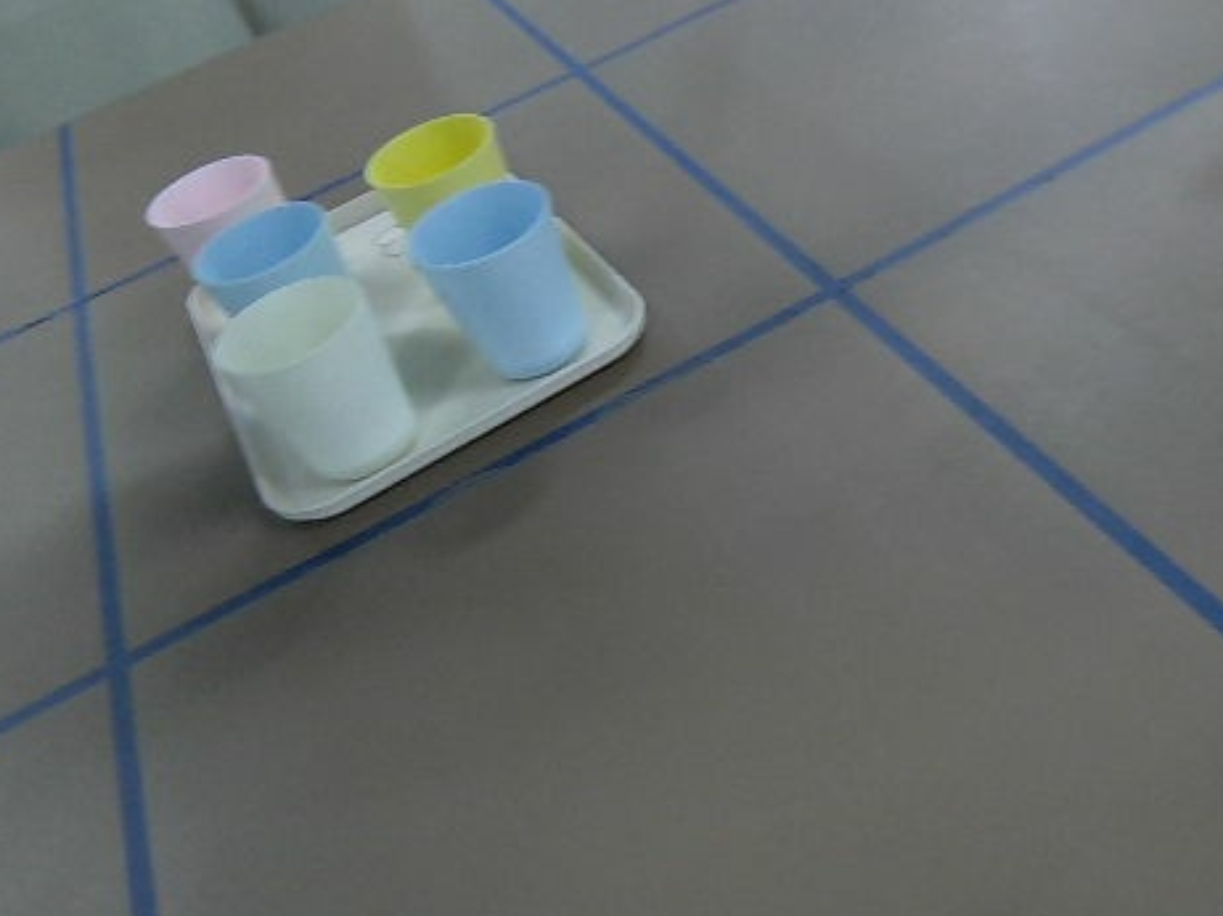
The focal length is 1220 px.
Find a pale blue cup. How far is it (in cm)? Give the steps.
Location: (276, 247)
Edges: (197, 280), (331, 233)
Span in pixels = √((331 - 197)² + (280 - 233)²) = 142 px
True span ≈ 8.0 cm
Depth = focal length · true span / span in pixels = 1220 · 8.0 / 142 = 68.7 cm
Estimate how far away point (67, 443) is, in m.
0.769
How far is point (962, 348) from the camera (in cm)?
61.6
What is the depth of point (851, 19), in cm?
97.1
